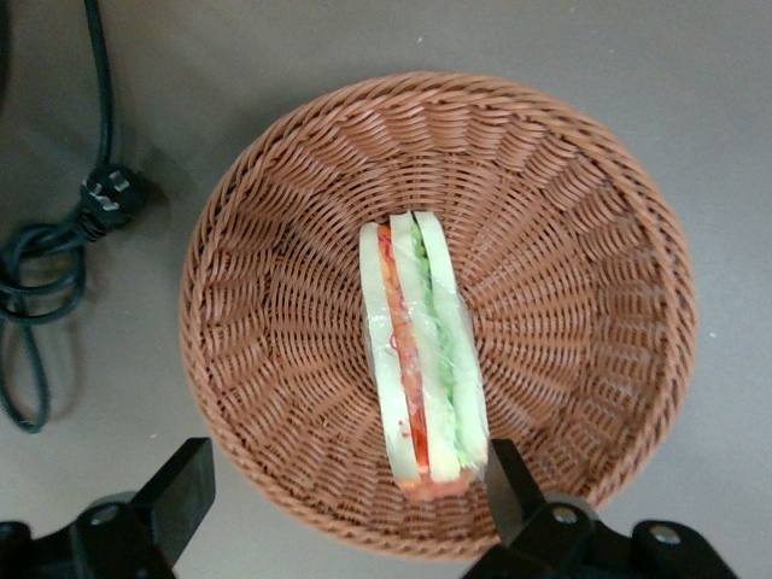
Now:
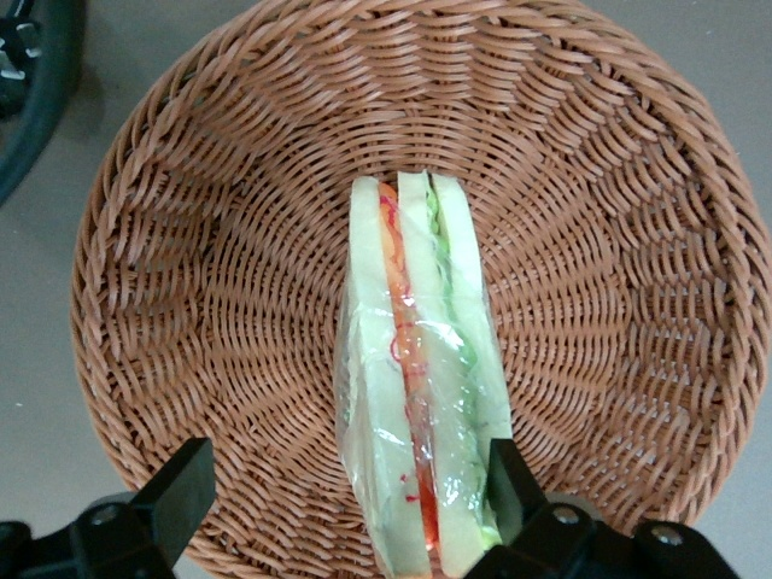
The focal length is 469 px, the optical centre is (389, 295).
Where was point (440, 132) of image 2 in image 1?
[417, 177]
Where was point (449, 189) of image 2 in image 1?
[427, 221]
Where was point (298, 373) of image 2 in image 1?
[350, 376]
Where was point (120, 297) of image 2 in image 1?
[214, 346]
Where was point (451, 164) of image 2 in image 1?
[430, 200]
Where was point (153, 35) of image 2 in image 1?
[195, 150]
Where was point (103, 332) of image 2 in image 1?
[208, 373]
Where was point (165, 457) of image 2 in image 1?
[268, 454]
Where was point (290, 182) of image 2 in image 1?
[315, 237]
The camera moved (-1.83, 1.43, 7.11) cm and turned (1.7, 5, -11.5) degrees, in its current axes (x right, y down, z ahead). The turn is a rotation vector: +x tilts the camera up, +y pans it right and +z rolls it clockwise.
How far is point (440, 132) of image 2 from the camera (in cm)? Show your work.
Same point in image 1: (417, 177)
Lens distortion: small
Without the rotation = (417, 177) rotated by (-1.7, -5, 11.5) degrees = (398, 196)
Shift in y = 196 − 132 = 64 px
Pixels from centre = 196 − 295 = -99 px
Depth = (focal length × move down − pixels from centre × move ahead) / shift = (469 × 1.43 − (-99) × 7.11) / 64 = (670.67 − (-703.89)) / 64 = 1374.56 / 64 = 21.5 cm
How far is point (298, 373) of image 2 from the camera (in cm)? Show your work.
Same point in image 1: (350, 376)
Lens distortion: small
Without the rotation = (350, 376) rotated by (-1.7, -5, 11.5) degrees = (291, 378)
Shift in x = 291 − 298 = -7 px, too small to triangulate
Estimated depth ≈ 24.7 cm
